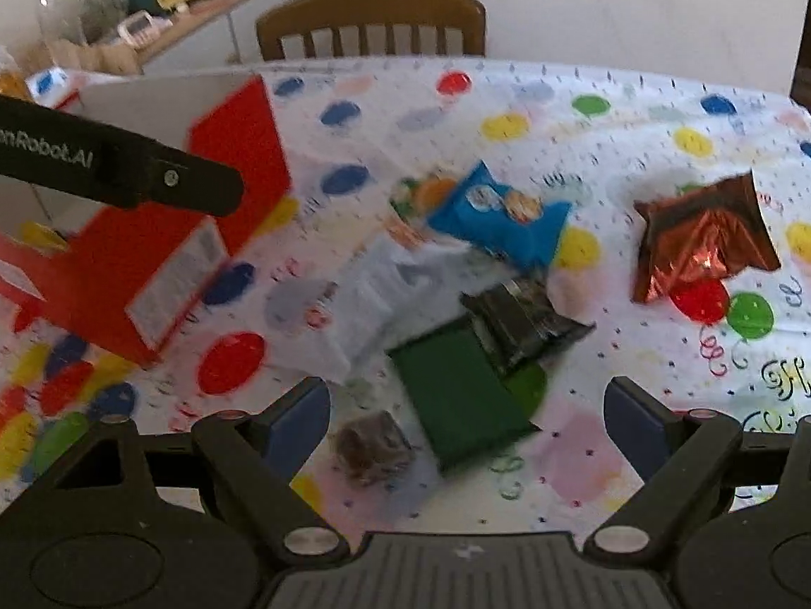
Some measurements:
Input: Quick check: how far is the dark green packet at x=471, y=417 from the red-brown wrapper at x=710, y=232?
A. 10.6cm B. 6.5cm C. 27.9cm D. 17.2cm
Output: D
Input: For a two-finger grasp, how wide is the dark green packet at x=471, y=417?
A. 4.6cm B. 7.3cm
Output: A
